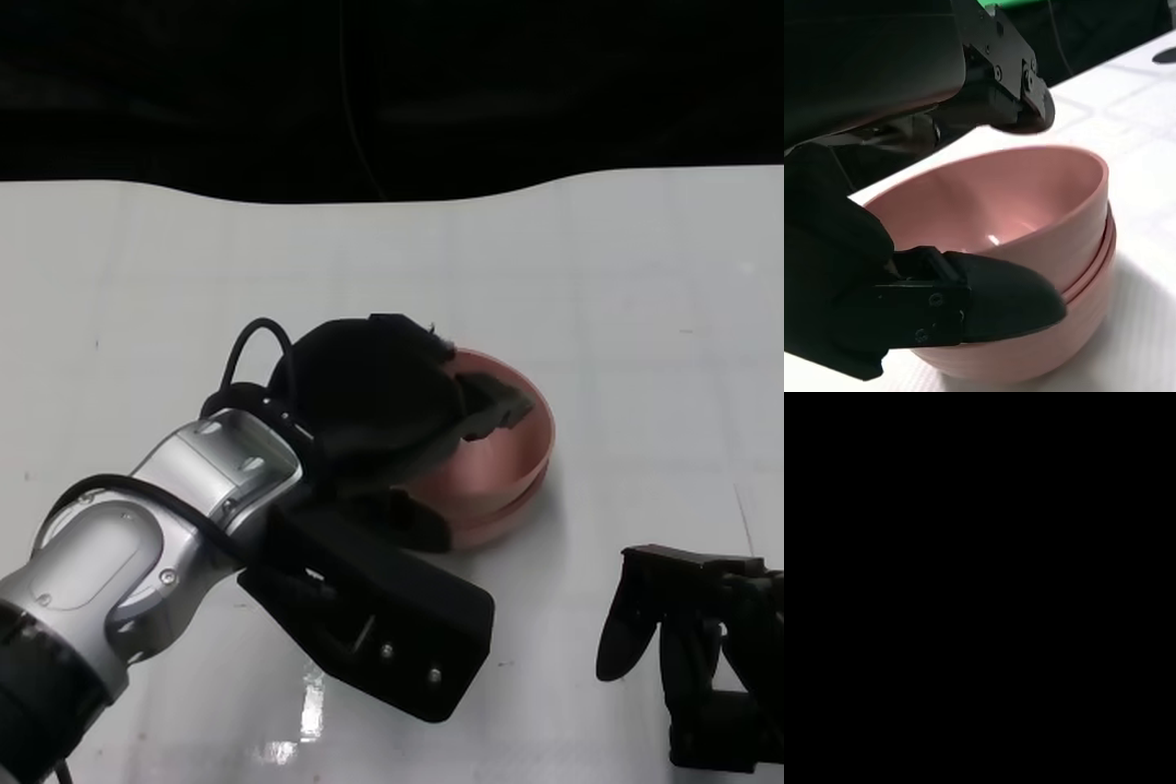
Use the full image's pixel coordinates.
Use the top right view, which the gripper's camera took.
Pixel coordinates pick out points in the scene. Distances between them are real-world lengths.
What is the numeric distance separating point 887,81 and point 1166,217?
0.248 meters

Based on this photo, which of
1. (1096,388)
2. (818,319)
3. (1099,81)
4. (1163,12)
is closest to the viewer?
(818,319)

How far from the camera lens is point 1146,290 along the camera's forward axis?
234mm

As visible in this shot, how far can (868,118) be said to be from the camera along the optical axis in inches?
2.97

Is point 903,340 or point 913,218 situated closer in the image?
point 903,340

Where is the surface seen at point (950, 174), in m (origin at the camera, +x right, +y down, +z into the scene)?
(-0.018, -0.013, 0.269)

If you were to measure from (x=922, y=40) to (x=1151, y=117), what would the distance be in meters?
0.373

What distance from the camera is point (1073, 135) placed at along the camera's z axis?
1.413ft

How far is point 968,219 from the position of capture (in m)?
0.272

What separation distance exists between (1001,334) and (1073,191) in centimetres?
13.7

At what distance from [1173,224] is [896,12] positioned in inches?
9.65

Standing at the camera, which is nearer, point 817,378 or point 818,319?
point 818,319

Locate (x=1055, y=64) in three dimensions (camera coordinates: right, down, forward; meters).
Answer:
(0.145, -0.256, 0.842)

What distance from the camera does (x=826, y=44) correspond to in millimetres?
66

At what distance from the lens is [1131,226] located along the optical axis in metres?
0.284

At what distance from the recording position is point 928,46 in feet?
0.265

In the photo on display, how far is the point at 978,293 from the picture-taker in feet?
0.359

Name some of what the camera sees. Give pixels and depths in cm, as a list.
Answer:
- pink bowls (1038,256): 15.6 cm
